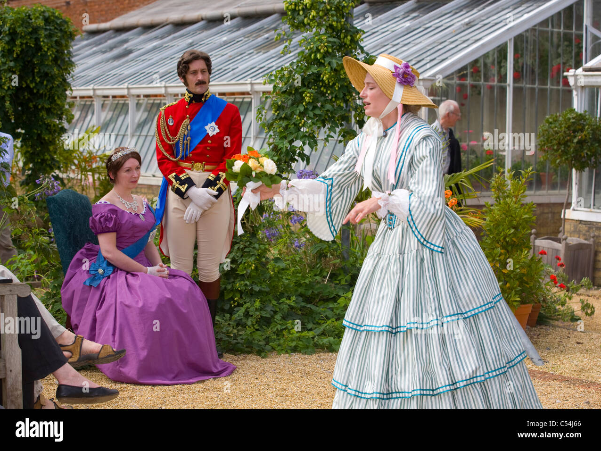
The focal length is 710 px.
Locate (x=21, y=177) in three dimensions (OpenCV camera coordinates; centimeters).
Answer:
(-379, -66, 963)

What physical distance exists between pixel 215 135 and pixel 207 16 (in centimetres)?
1096

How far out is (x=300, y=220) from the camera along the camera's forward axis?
621cm

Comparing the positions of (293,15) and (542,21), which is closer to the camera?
(293,15)

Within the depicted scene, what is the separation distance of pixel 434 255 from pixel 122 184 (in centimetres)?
215

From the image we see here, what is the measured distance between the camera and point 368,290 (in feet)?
10.0

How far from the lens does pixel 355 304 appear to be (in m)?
3.07

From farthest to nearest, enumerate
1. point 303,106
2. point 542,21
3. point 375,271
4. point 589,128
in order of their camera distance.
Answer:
point 542,21 > point 589,128 > point 303,106 > point 375,271

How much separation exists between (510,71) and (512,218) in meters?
4.35

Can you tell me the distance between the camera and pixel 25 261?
5.64 m

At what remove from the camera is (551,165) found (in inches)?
334

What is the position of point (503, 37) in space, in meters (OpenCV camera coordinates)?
(2.55, -2.36, 8.93)

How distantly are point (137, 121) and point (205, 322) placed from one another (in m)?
8.17

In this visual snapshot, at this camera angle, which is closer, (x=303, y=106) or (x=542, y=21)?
(x=303, y=106)

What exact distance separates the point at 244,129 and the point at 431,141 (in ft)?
24.1

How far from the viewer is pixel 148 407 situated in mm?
3791

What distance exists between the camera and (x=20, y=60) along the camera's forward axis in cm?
805

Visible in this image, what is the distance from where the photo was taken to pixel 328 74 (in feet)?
18.0

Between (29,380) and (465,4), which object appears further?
(465,4)

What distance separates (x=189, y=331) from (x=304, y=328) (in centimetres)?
130

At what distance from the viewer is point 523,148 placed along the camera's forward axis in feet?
31.2

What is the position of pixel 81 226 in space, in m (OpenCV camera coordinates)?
(-1.43, 0.00, 4.62)

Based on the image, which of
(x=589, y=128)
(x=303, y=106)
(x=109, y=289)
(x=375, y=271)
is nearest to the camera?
(x=375, y=271)
